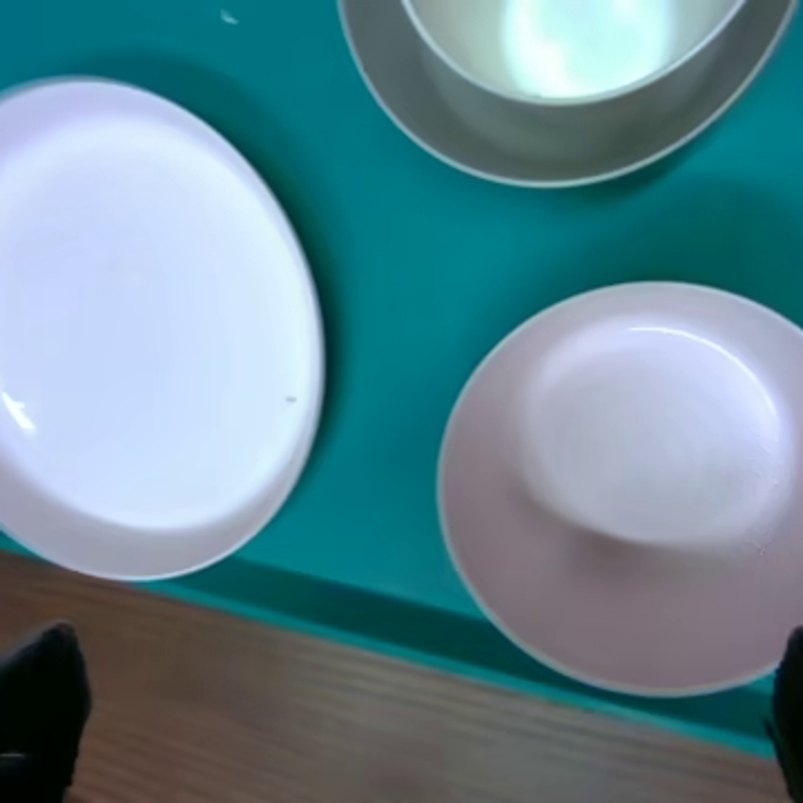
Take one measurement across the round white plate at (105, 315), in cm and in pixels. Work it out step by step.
Actual span ≈ 19.4 cm
Edges: (3, 94), (208, 562)
Span in pixels = √((208 - 3)² + (562 - 94)²) = 511 px
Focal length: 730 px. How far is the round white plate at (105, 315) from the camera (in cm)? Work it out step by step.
Distance = focal length × actual span / span in pixels = 730 × 19.4 / 511 = 27.7 cm
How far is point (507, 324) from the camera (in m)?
0.261
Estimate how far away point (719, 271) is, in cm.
24.1
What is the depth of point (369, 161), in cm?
26.4
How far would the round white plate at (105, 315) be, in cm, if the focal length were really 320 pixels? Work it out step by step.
Distance = focal length × actual span / span in pixels = 320 × 19.4 / 511 = 12.1 cm
